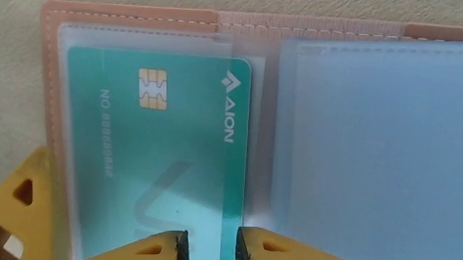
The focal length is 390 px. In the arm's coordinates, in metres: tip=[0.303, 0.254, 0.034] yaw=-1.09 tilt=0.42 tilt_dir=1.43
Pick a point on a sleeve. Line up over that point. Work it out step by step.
Sleeve: at (399, 149)
Spot straight below the gripper: (229, 220)
Gap right in the picture ~ 0.040 m
Gap up in the picture ~ 0.024 m
Picture right, in the arm's axes = (cos(yaw), sin(yaw)) = (cos(-1.09), sin(-1.09)) = (0.462, -0.887)
Picture up, in the arm's axes = (-sin(yaw), cos(yaw)) = (0.887, 0.462)
Move = gap right * picture right + gap up * picture up = 0.040 * (0.462, -0.887) + 0.024 * (0.887, 0.462) = (0.040, -0.024) m
Target = tip + move = (0.303, 0.254) + (0.040, -0.024) = (0.343, 0.230) m
Distance to move = sqrt(0.040**2 + (-0.024)**2) = 0.047 m
Already lined up (within 0.02 m)? 0.047 >= 0.02, so no
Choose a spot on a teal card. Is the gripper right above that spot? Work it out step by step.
Teal card: at (164, 168)
Spot straight below the gripper: (229, 220)
Gap right in the picture ~ -0.019 m
Gap up in the picture ~ 0.012 m
Picture right, in the arm's axes = (cos(yaw), sin(yaw)) = (cos(-1.09), sin(-1.09)) = (0.462, -0.887)
Picture up, in the arm's axes = (-sin(yaw), cos(yaw)) = (0.887, 0.462)
Move = gap right * picture right + gap up * picture up = -0.019 * (0.462, -0.887) + 0.012 * (0.887, 0.462) = (0.002, 0.022) m
Target = tip + move = (0.303, 0.254) + (0.002, 0.022) = (0.305, 0.276) m
Distance to move = sqrt(0.002**2 + 0.022**2) = 0.022 m
Lined up (within 0.02 m)? 0.022 >= 0.02, so no
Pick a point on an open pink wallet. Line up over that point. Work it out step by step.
Open pink wallet: at (135, 17)
Spot straight below the gripper: (229, 220)
Gap right in the picture ~ -0.033 m
Gap up in the picture ~ 0.054 m
Picture right, in the arm's axes = (cos(yaw), sin(yaw)) = (cos(-1.09), sin(-1.09)) = (0.462, -0.887)
Picture up, in the arm's axes = (-sin(yaw), cos(yaw)) = (0.887, 0.462)
Move = gap right * picture right + gap up * picture up = -0.033 * (0.462, -0.887) + 0.054 * (0.887, 0.462) = (0.033, 0.054) m
Target = tip + move = (0.303, 0.254) + (0.033, 0.054) = (0.336, 0.308) m
Distance to move = sqrt(0.033**2 + 0.054**2) = 0.063 m
Already lined up (within 0.02 m)? 0.063 >= 0.02, so no
